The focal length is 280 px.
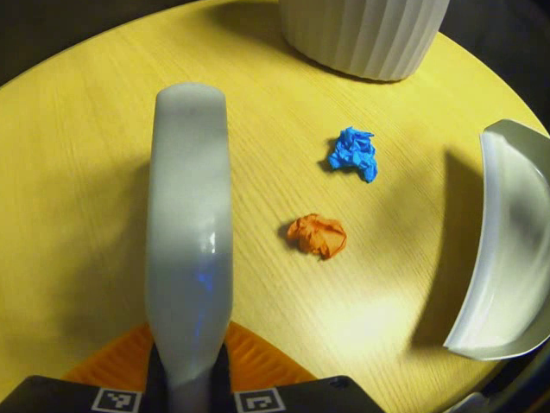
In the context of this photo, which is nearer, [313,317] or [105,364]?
[105,364]

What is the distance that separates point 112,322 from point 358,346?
169mm

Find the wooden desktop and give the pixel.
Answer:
(21, 225)

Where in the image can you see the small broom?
(189, 225)

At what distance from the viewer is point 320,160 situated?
0.680 ft

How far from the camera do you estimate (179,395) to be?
8.5 centimetres

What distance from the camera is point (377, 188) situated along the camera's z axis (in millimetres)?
206

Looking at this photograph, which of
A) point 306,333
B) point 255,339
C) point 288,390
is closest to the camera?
point 288,390

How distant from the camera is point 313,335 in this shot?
16.3 centimetres

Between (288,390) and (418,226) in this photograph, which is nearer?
(288,390)

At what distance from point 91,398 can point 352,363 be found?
0.163 m

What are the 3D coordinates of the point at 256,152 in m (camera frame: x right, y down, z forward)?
(-0.012, -0.045, 0.201)

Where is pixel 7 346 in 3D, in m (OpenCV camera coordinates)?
(-0.197, 0.138, 0.114)

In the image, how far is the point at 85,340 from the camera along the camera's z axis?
0.445 ft

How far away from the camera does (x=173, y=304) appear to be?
0.295ft

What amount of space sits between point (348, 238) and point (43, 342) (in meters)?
0.239

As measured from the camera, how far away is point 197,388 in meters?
0.088

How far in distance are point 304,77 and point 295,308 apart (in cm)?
22.3

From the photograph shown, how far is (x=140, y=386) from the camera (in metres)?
0.069
